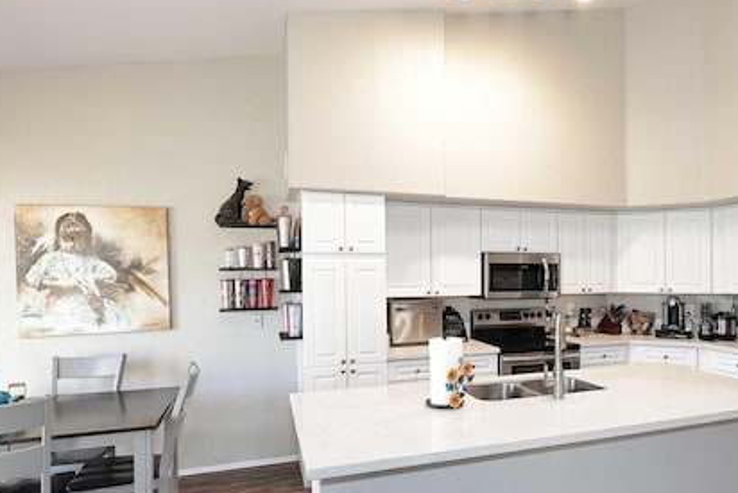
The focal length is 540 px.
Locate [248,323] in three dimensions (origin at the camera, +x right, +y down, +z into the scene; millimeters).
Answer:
(-958, 639, 4552)

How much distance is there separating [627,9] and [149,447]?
194 inches

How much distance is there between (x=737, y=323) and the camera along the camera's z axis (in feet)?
14.4

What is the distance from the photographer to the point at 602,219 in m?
4.91

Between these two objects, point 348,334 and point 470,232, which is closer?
point 348,334

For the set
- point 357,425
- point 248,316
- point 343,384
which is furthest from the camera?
point 248,316

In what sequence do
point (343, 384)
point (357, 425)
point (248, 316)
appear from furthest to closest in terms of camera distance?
point (248, 316), point (343, 384), point (357, 425)

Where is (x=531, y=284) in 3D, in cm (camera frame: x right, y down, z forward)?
(148, 34, 470)

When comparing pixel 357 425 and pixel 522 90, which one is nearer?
pixel 357 425

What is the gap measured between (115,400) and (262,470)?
4.51ft

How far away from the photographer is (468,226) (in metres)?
4.66

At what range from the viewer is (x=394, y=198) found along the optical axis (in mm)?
4258

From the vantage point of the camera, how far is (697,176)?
4.21 meters

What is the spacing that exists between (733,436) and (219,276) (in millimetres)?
3736

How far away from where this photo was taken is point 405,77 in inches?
158

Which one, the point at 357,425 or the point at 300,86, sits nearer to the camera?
the point at 357,425

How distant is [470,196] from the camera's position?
4254 mm

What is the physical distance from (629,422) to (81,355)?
155 inches

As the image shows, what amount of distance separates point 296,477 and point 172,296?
5.61 ft

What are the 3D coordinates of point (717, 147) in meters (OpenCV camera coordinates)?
(2.81, -0.80, 4.03)

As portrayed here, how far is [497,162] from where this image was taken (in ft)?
14.0

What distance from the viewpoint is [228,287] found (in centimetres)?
438

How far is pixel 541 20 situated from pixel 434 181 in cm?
174
